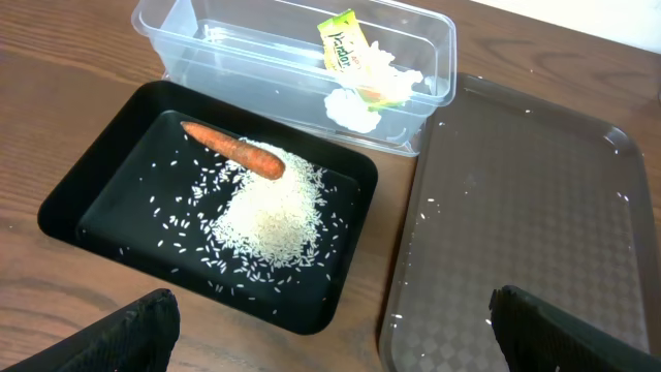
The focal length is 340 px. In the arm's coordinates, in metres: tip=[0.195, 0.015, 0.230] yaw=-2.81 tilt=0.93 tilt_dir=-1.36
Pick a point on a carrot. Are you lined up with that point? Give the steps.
Carrot: at (240, 151)
Spot straight below the gripper: (288, 338)
Gap right in the image ~ -0.066 m
Gap up in the image ~ 0.178 m
Image right, in the arm's axes = (cos(yaw), sin(yaw)) = (cos(-2.81), sin(-2.81)) = (-0.946, -0.326)
Image up, in the arm's axes = (-sin(yaw), cos(yaw)) = (0.326, -0.946)
Move = gap right * image right + gap up * image up = -0.066 * (-0.946, -0.326) + 0.178 * (0.326, -0.946) = (0.120, -0.147) m
Goal = tip + move = (0.195, 0.015) + (0.120, -0.147) = (0.315, -0.132) m
Distance to move = sqrt(0.120**2 + (-0.147)**2) = 0.190 m
Lined up (within 0.02 m)? 0.190 >= 0.02, so no
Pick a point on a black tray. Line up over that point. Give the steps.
Black tray: at (97, 216)
Spot straight below the gripper: (288, 338)
Gap right in the image ~ -0.195 m
Gap up in the image ~ 0.105 m
Image right, in the arm's axes = (cos(yaw), sin(yaw)) = (cos(-2.81), sin(-2.81)) = (-0.946, -0.326)
Image up, in the arm's axes = (-sin(yaw), cos(yaw)) = (0.326, -0.946)
Move = gap right * image right + gap up * image up = -0.195 * (-0.946, -0.326) + 0.105 * (0.326, -0.946) = (0.219, -0.036) m
Goal = tip + move = (0.195, 0.015) + (0.219, -0.036) = (0.414, -0.021) m
Distance to move = sqrt(0.219**2 + (-0.036)**2) = 0.222 m
Lined up before the move (within 0.02 m)? 0.222 >= 0.02, so no
